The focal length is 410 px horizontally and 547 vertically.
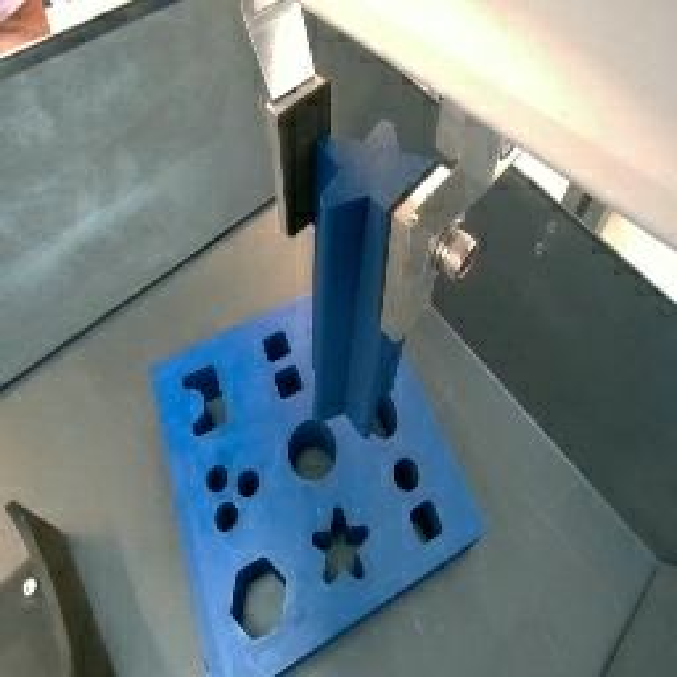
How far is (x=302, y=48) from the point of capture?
0.127 m

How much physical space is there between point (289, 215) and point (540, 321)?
0.330 metres

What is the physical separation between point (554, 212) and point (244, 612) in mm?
371

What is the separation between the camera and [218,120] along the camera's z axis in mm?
518

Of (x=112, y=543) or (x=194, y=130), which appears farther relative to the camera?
(x=194, y=130)

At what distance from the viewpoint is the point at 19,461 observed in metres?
0.404

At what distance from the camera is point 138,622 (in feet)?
1.141

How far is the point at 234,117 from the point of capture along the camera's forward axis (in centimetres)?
52.6

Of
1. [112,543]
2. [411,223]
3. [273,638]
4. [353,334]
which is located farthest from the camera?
[112,543]

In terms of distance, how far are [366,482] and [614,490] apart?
240 millimetres

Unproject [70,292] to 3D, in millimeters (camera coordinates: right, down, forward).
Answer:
(-289, -38, 454)

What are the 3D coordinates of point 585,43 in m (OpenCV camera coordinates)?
(0.038, -0.033, 0.060)

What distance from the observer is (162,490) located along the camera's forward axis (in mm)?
395

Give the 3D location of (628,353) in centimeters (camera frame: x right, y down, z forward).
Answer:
(24.8, 0.9, 34.1)

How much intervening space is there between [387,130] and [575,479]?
14.82 inches

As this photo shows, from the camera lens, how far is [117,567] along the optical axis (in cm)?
36.6

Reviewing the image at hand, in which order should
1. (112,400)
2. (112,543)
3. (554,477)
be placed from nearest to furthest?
(112,543) → (554,477) → (112,400)

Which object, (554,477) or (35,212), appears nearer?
(554,477)

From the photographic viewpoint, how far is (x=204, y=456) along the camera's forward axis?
1.173 ft

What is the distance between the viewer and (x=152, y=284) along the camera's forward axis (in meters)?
0.496

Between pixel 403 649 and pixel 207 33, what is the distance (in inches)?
21.62

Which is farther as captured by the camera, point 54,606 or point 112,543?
point 112,543

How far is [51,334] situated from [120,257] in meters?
0.095
